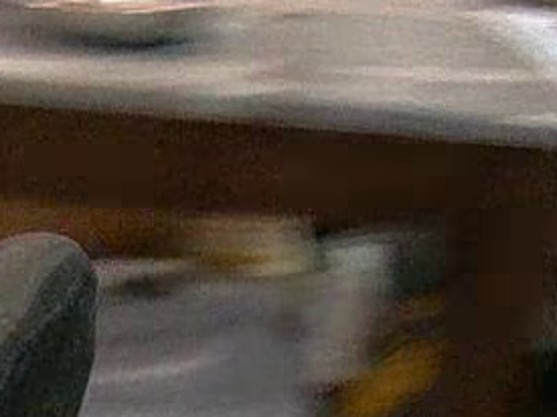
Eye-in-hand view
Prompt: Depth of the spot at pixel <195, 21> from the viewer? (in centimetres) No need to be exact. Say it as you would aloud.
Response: fifty centimetres

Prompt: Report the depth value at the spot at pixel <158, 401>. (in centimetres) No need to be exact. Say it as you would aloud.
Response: eighty-eight centimetres

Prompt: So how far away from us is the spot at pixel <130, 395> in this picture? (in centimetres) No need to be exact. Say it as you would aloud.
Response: eighty-eight centimetres

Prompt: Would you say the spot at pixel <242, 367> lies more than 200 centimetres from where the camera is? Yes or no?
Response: no

